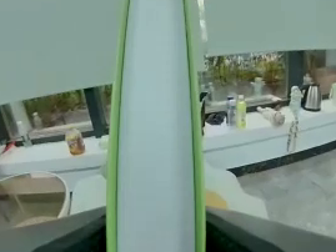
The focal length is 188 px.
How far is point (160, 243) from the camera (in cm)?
6.9
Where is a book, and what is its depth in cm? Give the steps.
Pixel: (156, 166)
Edge pixels: (107, 193), (203, 193)
Size in the image = 203 − 107 = 96 px
Actual size ≈ 3.9 cm
Depth = focal length × actual size / size in the image = 188 × 3.9 / 96 = 7.6 cm
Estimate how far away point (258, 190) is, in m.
1.175
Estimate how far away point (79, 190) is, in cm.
76.1
